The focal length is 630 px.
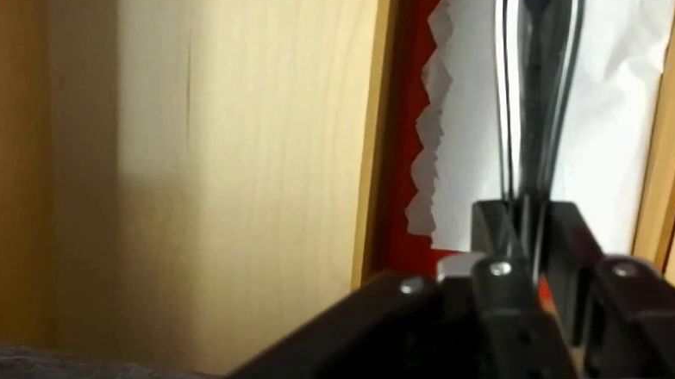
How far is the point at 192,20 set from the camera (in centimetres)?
37.3

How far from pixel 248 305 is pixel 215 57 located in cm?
15.8

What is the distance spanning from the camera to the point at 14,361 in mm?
296

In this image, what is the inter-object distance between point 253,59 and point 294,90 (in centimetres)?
2.9

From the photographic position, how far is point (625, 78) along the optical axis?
0.318m

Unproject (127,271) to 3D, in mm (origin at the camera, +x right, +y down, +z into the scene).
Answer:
(-134, 53, 427)

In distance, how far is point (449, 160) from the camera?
34.4 cm

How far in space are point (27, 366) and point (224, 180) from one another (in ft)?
0.485

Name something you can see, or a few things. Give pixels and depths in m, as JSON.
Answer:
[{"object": "drawer", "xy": [246, 86], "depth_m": 0.378}, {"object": "knife", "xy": [540, 34], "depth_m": 0.147}, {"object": "white paper sheet", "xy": [627, 93], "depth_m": 0.319}]

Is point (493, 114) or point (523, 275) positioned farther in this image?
point (493, 114)

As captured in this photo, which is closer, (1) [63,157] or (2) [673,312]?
(2) [673,312]

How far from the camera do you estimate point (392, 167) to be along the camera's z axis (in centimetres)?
35.1

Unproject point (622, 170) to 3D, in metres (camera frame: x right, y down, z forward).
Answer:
(0.153, -0.010, 0.324)

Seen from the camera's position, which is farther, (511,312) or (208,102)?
(208,102)

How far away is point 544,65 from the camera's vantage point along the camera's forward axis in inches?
5.85

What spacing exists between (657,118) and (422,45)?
0.130 m

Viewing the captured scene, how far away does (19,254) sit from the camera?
0.398m

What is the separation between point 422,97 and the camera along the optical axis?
0.340 metres
